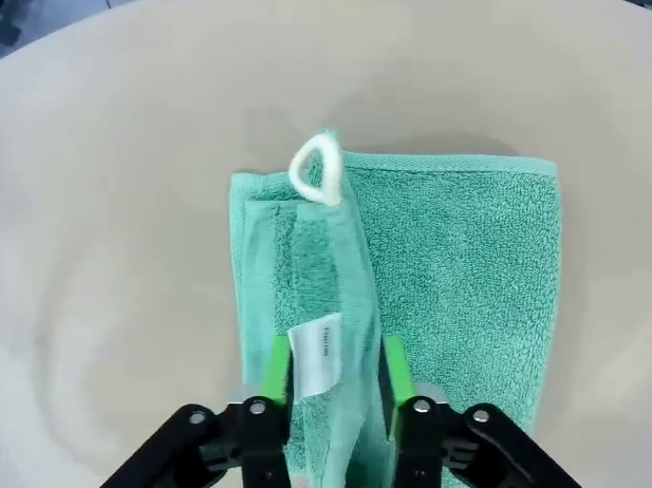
Prompt: What is the Euclidean distance between the folded mint-green towel near (465, 264) and point (69, 120)?
Response: ~257 mm

Prompt: Estimate depth: the folded mint-green towel near (465, 264).
Response: ~159 mm

Prompt: How big is the depth gap between point (411, 83) and point (366, 262)?
Response: ~26 mm

Prompt: What's the range from the camera to point (69, 120)?
Response: ~209 mm

Prompt: Depth check: which is nearer the camera, point (164, 409) or point (343, 207)?
Response: Point (343, 207)

Prompt: Is point (144, 129) more distant from the camera than 100 mm? True or false?
Response: True

Prompt: How far is point (164, 409) to point (366, 262)?
Response: ~183 mm

Prompt: the camera and point (93, 61) less than 300 mm apart? True or false?
Response: True

